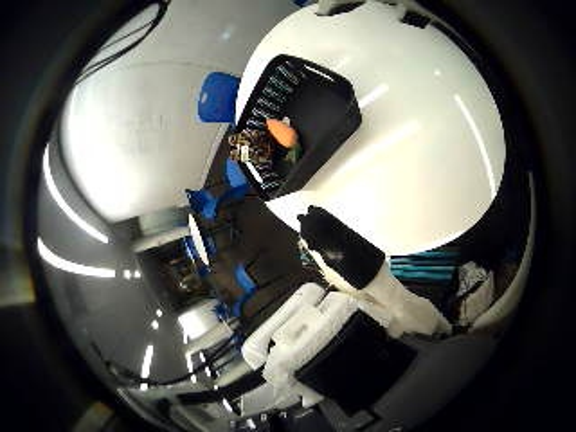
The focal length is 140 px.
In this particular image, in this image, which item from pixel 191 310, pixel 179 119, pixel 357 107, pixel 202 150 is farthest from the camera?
pixel 191 310

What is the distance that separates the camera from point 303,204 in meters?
0.46

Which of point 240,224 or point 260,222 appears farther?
point 240,224

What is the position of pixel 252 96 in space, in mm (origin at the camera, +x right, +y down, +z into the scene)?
(-97, -353, 322)

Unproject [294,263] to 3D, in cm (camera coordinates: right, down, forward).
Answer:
(12.0, 66.4, 172.7)

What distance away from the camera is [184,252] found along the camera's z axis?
6.31m

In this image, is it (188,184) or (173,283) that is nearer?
(188,184)

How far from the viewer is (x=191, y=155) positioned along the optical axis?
224.6 centimetres

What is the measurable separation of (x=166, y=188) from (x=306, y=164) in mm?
3798

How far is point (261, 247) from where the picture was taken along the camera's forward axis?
214.5 centimetres

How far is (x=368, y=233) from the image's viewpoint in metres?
0.33

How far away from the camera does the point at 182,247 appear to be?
20.788ft

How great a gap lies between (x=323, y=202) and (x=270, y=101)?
0.38 m

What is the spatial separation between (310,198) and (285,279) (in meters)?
1.82

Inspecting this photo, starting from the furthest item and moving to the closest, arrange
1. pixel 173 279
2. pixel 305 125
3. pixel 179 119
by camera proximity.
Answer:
pixel 173 279, pixel 179 119, pixel 305 125

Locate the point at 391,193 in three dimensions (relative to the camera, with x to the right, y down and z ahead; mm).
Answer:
(255, -48, 273)

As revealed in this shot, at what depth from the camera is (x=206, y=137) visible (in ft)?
6.70

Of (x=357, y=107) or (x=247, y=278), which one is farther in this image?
(x=247, y=278)

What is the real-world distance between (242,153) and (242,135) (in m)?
0.06

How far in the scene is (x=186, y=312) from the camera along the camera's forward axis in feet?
15.88

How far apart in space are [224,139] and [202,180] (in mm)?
1554

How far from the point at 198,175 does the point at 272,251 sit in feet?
8.69

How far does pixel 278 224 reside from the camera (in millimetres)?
1773
